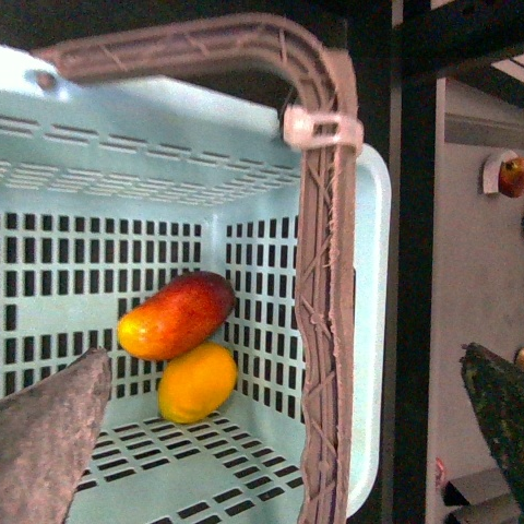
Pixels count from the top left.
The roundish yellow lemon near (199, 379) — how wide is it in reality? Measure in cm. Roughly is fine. About 8cm.
